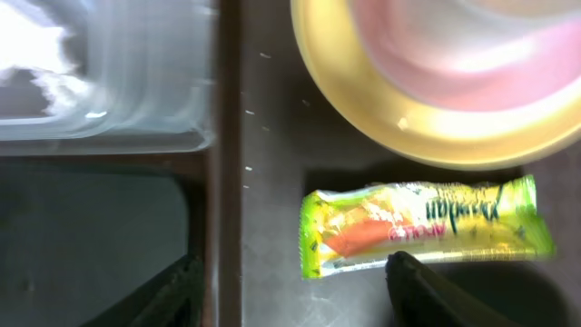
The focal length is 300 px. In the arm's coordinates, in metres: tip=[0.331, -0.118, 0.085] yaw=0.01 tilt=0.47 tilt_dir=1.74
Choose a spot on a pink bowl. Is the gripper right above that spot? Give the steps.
Pink bowl: pixel (505, 87)
Going straight down, the gripper lands at: (301, 222)
Gap right in the image ≈ 0.112 m
Gap up in the image ≈ 0.078 m
Image right, in the arm's axes = (cos(yaw), sin(yaw)) = (cos(0.01), sin(0.01)) = (1.000, 0.010)
Image up, in the arm's axes = (-sin(yaw), cos(yaw)) = (-0.010, 1.000)
Move = gap right × image right + gap up × image up = 0.112 × (1.000, 0.010) + 0.078 × (-0.010, 1.000) = (0.111, 0.079) m
Goal = tip + move = (0.331, -0.118) + (0.111, 0.079) = (0.442, -0.039) m
Distance to move = √(0.111² + 0.079²) = 0.136 m
Lined up (within 0.02 m)? 0.136 ≥ 0.02, so no
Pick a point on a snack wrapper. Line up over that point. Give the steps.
Snack wrapper: pixel (448, 222)
Going straight down, the gripper lands at: (301, 222)
Gap right in the image ≈ 0.085 m
Gap up in the image ≈ 0.001 m
Image right, in the arm's axes = (cos(yaw), sin(yaw)) = (cos(0.01), sin(0.01)) = (1.000, 0.010)
Image up, in the arm's axes = (-sin(yaw), cos(yaw)) = (-0.010, 1.000)
Move = gap right × image right + gap up × image up = 0.085 × (1.000, 0.010) + 0.001 × (-0.010, 1.000) = (0.085, 0.002) m
Goal = tip + move = (0.331, -0.118) + (0.085, 0.002) = (0.416, -0.116) m
Distance to move = √(0.085² + 0.002²) = 0.085 m
Already lined up (within 0.02 m)? 0.085 ≥ 0.02, so no
